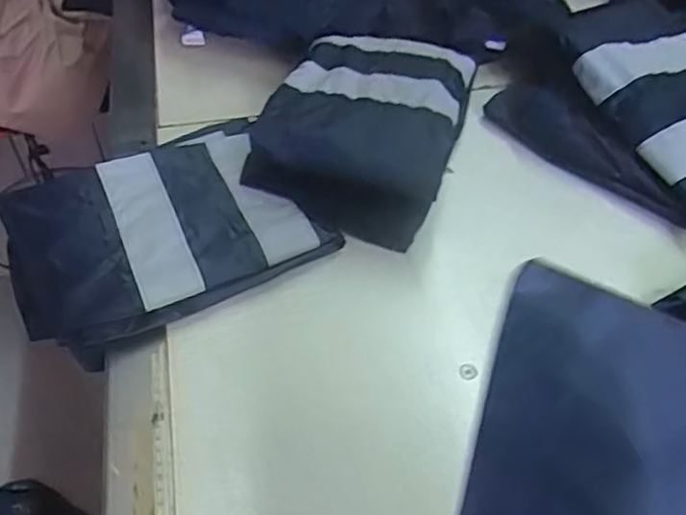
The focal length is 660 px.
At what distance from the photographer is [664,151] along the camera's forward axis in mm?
646

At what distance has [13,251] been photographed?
1.833 feet

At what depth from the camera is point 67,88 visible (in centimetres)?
125.1

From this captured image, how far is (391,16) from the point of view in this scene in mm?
809

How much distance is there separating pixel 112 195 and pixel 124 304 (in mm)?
122

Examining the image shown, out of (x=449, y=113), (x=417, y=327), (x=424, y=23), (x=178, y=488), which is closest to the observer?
(x=178, y=488)

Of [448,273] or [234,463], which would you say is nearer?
[234,463]

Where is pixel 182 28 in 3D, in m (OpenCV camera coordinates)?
(-0.196, -0.279, 0.806)

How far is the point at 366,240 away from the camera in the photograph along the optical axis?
1.999ft

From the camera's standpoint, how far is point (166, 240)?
0.574 metres

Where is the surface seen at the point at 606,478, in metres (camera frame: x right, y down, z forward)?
(0.100, 0.084, 0.251)

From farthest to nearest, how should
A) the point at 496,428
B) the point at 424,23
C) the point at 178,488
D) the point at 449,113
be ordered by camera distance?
the point at 424,23 → the point at 449,113 → the point at 178,488 → the point at 496,428

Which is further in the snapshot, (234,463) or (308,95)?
(308,95)

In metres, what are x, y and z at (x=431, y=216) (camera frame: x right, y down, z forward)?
(0.087, -0.040, 0.649)

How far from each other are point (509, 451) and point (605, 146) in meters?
0.503

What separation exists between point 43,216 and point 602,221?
529 mm

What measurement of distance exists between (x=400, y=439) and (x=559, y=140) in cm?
37.9

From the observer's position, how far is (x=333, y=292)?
58.9 centimetres

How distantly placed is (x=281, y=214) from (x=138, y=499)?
0.264 meters

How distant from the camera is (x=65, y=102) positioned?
1.268 meters

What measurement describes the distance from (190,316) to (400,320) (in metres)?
0.180

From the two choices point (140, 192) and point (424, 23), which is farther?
point (424, 23)

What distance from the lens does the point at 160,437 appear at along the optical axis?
499 millimetres
